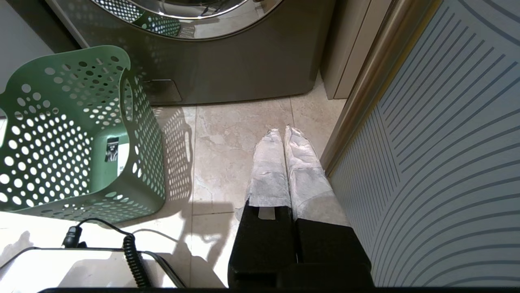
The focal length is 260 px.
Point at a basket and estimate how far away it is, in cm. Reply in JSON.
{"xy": [61, 121], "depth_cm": 71.2}
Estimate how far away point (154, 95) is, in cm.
86.2
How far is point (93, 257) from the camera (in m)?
0.469
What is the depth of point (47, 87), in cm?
66.6
